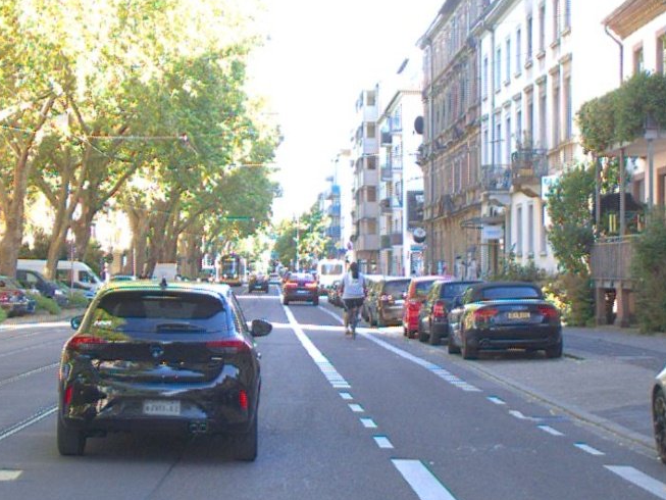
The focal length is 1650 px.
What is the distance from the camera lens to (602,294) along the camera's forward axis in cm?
4304

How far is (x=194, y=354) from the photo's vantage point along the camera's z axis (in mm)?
13088

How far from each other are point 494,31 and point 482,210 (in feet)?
26.6

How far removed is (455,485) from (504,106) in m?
58.2

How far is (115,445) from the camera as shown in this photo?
13.4 meters

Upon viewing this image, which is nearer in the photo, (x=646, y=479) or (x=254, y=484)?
(x=254, y=484)

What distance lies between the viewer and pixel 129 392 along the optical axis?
513 inches

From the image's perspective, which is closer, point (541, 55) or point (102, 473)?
point (102, 473)

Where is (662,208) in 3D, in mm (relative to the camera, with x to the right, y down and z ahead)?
(7262, -863, 36772)

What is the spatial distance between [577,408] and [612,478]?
731cm

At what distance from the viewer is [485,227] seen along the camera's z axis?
3017 inches

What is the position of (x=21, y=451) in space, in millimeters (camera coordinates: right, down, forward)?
(-2530, 1556, 13251)

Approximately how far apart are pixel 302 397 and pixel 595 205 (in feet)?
79.1

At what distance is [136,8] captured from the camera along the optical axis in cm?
5779

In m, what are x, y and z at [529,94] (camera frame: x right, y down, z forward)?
(7.51, -5.66, 63.64)

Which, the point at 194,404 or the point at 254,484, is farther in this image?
the point at 194,404

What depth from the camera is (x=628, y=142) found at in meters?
38.1

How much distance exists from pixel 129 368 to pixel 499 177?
56199 mm

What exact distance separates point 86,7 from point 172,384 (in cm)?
3752

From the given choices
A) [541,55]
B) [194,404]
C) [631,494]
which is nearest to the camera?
[631,494]

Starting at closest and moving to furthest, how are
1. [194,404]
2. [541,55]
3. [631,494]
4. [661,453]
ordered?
[631,494], [194,404], [661,453], [541,55]

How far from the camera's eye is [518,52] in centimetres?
6705

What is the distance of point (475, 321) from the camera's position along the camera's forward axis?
3055 centimetres
